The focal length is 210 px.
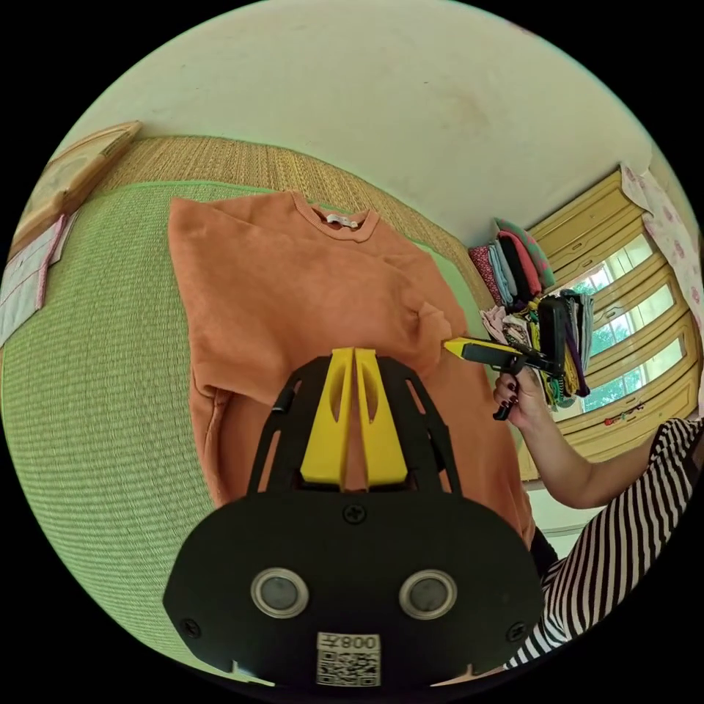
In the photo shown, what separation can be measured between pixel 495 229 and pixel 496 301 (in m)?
0.537

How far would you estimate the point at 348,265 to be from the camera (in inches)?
11.50

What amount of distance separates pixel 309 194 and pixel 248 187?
0.461ft

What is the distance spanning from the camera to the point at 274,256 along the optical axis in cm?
24.3

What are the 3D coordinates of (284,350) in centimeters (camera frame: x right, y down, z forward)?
(-7.0, -0.7, 19.8)

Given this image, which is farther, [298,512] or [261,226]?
[261,226]

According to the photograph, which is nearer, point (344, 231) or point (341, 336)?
point (341, 336)

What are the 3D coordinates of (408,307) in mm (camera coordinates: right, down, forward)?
(88, -84, 328)

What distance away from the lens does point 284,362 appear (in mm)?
192

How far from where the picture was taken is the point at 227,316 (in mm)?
170

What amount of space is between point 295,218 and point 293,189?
14.0 cm

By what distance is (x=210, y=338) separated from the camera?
0.512 feet

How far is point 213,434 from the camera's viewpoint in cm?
14.1

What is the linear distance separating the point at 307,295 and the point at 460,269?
0.893 m

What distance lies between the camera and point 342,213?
393mm

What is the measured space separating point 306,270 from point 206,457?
245 millimetres

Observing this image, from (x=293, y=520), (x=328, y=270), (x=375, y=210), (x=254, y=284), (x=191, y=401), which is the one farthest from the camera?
(x=375, y=210)

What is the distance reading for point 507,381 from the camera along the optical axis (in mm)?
268

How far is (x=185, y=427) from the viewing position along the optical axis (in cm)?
15.2

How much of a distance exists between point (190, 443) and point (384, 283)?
0.321 m

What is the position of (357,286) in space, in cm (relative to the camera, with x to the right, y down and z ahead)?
(0.4, -10.1, 28.0)

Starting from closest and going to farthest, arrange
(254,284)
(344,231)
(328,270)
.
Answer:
(254,284)
(328,270)
(344,231)
